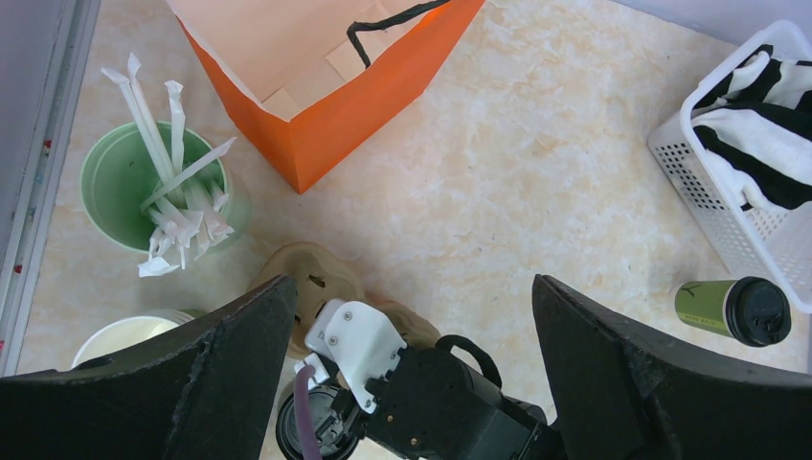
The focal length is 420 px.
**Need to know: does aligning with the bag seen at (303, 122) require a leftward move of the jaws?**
Yes.

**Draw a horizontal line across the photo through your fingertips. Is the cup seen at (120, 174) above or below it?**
Above.

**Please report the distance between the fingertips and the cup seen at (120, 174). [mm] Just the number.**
341

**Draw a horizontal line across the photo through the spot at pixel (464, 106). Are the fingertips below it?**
Yes.

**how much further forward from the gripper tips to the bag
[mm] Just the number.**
137

